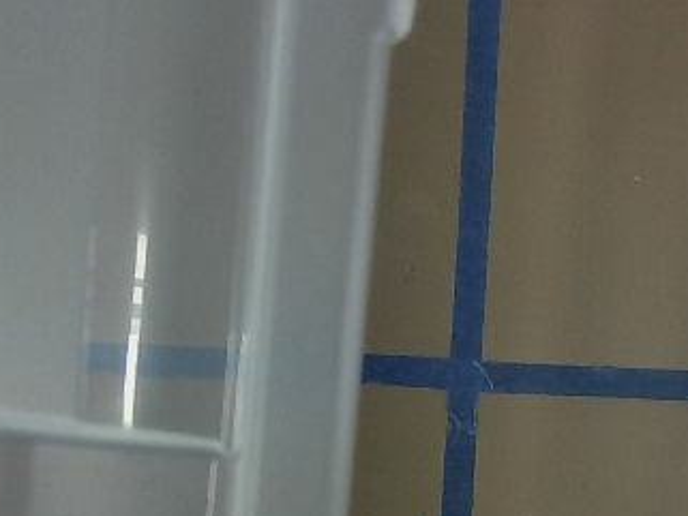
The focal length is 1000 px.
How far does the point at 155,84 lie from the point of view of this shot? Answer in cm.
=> About 31 centimeters
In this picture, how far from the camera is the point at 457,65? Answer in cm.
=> About 30 centimeters
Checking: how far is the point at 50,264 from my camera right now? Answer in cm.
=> About 31 centimeters
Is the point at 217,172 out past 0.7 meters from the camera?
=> No
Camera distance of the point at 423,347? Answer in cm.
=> About 31 centimeters
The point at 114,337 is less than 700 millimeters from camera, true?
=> Yes
